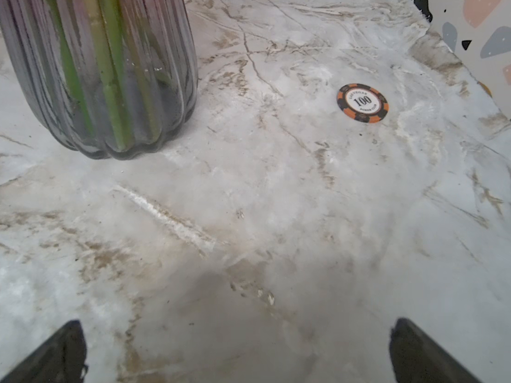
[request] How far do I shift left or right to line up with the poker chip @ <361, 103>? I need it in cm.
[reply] right by 9.4
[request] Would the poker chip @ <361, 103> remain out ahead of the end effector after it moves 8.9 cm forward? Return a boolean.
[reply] true
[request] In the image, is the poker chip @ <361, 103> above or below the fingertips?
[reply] above
